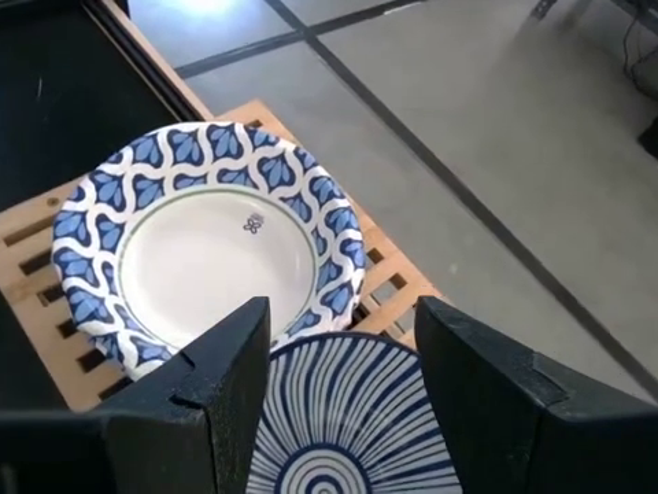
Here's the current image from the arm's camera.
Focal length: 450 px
the surface at 359,122 depth value - 6.2 feet
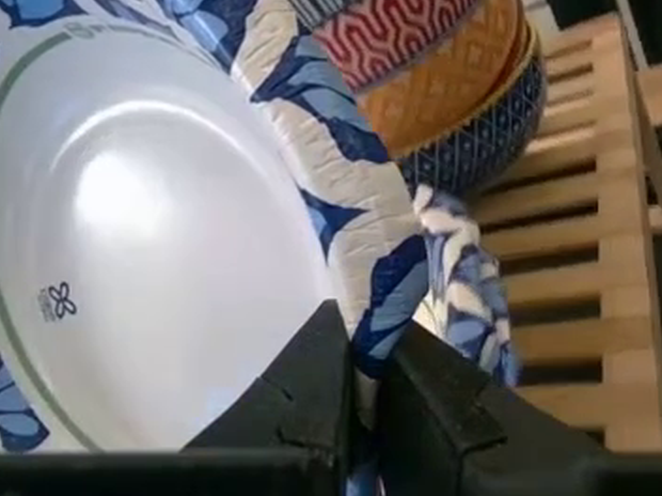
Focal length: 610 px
the surface at 610,342 depth value - 0.7 feet
